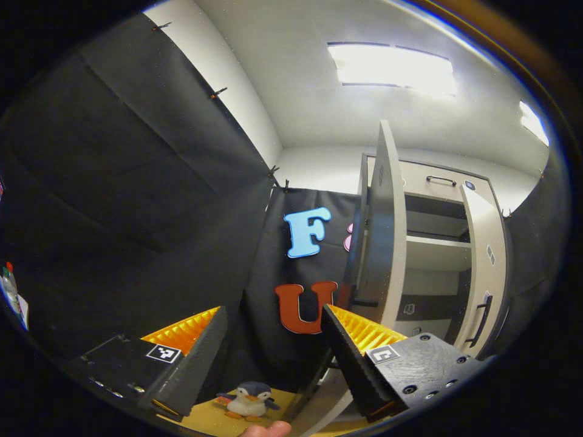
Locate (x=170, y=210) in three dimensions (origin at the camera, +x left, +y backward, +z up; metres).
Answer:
(0.398, -0.565, 0.033)

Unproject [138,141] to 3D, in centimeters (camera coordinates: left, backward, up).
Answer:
(41.9, -37.7, 24.9)

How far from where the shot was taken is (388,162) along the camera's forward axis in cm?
25.9

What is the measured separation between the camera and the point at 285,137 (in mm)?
2060

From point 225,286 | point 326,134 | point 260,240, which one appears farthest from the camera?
point 326,134

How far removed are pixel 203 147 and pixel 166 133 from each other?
183mm

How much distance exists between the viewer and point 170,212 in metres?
0.564

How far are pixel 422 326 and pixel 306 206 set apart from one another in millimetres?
946

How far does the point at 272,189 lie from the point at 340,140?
119.4 cm

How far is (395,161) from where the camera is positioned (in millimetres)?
250

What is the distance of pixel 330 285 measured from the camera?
0.847 m

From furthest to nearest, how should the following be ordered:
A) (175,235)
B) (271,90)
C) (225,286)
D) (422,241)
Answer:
(271,90), (225,286), (175,235), (422,241)

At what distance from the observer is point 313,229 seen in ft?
3.486

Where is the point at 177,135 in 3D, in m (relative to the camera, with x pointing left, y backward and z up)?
(0.360, -0.500, 0.306)

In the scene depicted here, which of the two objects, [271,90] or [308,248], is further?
[271,90]

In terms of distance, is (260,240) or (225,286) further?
(260,240)

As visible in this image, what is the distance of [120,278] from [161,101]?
2.040 ft

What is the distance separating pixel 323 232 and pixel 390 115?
4.963 ft

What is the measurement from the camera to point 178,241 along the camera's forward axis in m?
0.613

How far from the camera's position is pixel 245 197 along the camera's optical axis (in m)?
1.024

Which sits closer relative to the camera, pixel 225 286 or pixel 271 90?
pixel 225 286

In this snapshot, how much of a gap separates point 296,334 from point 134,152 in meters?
0.992

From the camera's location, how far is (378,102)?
53.81 inches
